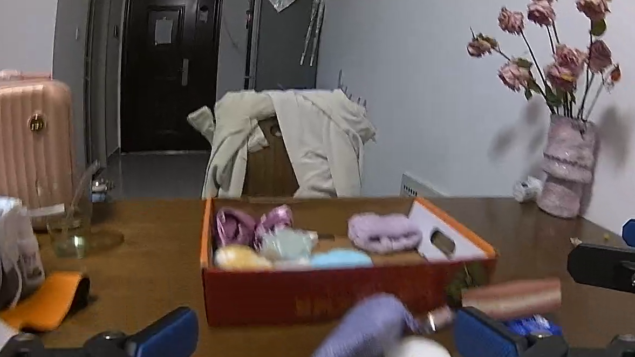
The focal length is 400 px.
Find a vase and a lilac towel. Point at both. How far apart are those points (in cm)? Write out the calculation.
Vase: pixel (570, 149), depth ~ 79.3 cm
Lilac towel: pixel (372, 232), depth ~ 57.4 cm
Difference in the image plane ~ 51.9 cm
Depth difference = 79.3 - 57.4 = 21.9 cm
Straight-line distance = sqrt(difference in the image plane**2 + depth difference**2) = sqrt(51.9**2 + 21.9**2) = 56.3 cm
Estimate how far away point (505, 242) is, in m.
0.671
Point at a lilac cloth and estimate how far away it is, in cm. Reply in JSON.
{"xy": [369, 329], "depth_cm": 29.7}
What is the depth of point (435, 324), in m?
0.400
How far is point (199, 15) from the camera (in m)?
4.190
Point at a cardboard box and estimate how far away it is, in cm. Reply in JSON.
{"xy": [237, 298], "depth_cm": 37.0}
